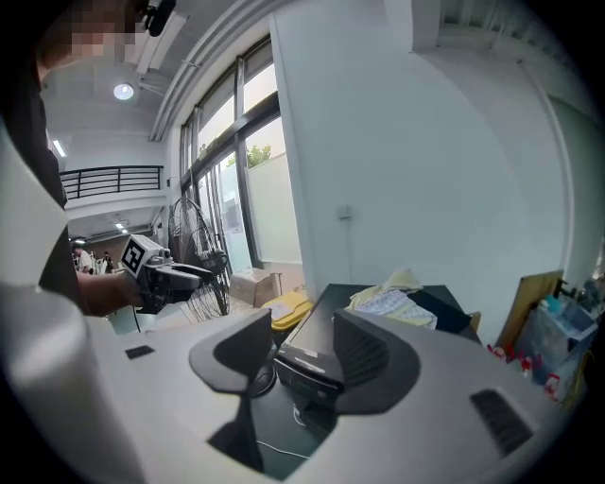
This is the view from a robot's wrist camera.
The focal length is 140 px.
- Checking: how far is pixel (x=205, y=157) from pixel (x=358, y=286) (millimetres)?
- My estimate is 2969 millimetres.
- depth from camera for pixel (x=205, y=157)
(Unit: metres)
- 2.043 metres.
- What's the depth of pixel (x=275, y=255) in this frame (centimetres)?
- Roughly 178.2 centimetres.
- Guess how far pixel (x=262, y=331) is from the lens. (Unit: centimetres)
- I'd say 8.1 centimetres.
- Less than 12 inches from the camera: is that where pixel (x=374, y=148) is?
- No
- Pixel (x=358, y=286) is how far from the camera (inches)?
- Roughly 27.1 inches from the viewpoint.
